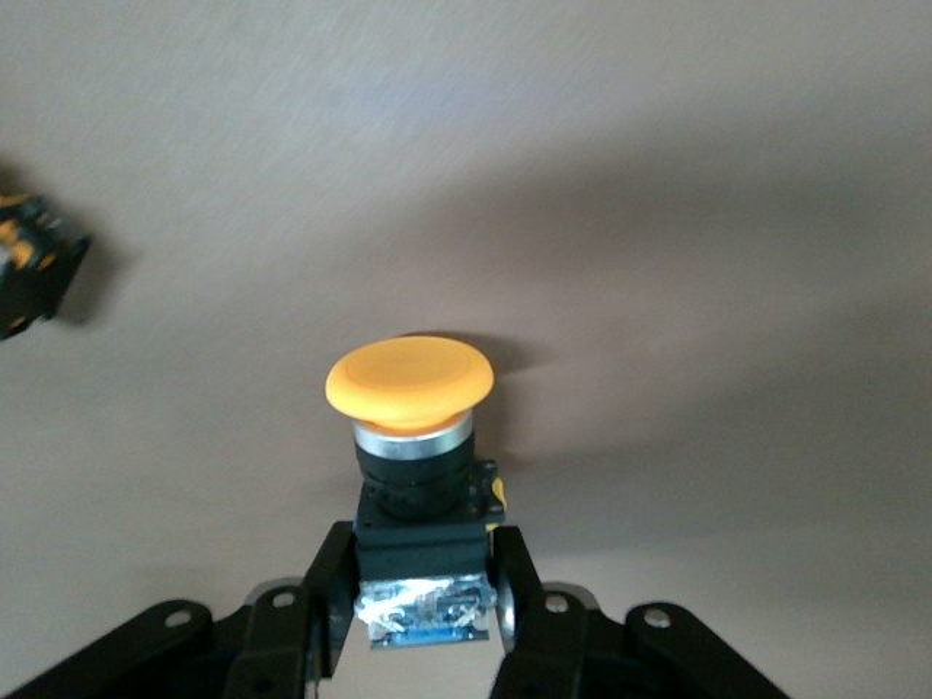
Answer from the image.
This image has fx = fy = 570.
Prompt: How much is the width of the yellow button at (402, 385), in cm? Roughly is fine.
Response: My estimate is 4 cm.

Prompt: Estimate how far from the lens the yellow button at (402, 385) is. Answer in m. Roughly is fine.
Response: 0.13 m or so.

